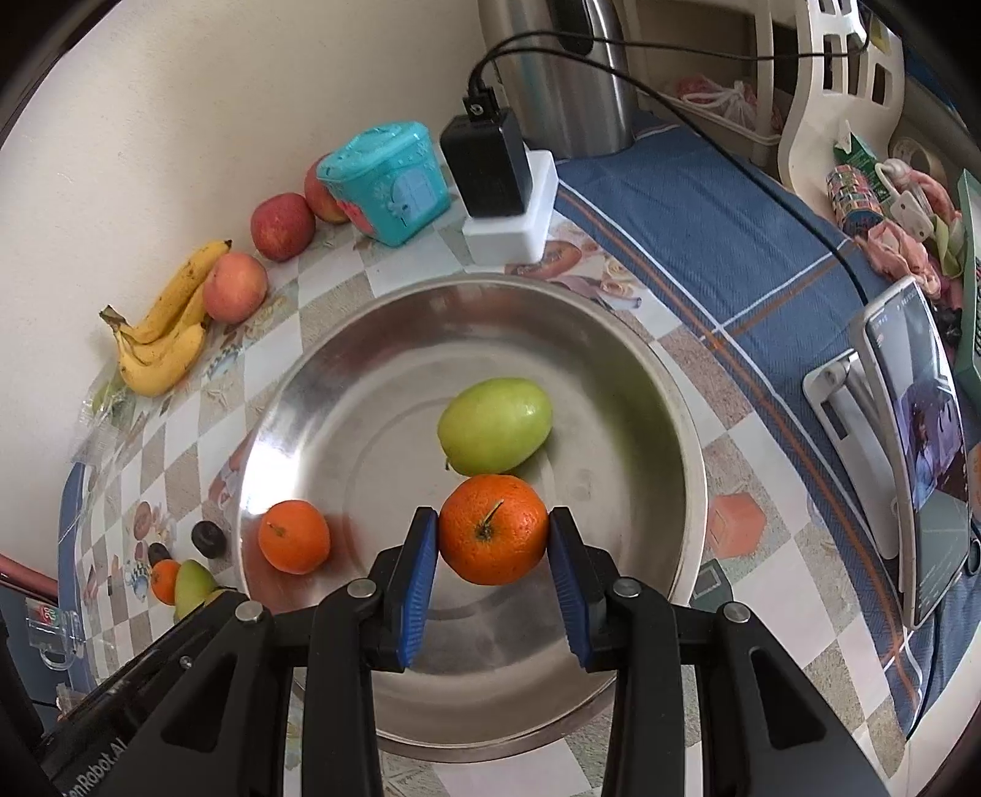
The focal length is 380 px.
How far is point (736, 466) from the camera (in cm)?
14.6
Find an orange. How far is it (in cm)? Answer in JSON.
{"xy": [492, 521], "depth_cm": 10.8}
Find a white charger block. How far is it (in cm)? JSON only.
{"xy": [502, 239], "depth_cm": 21.8}
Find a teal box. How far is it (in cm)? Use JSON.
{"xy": [386, 181], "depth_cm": 22.6}
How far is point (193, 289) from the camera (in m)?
0.307
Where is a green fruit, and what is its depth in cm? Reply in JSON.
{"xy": [498, 422], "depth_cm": 15.1}
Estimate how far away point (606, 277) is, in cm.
21.0
